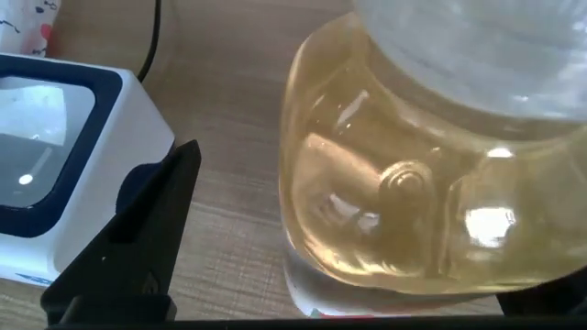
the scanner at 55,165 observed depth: 135mm
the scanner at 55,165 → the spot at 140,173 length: 39mm
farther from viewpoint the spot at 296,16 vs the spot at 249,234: the spot at 296,16
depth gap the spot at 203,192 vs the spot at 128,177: 37mm
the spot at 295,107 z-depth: 219mm
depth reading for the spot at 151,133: 172mm
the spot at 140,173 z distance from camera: 167mm
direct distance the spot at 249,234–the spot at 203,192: 42mm
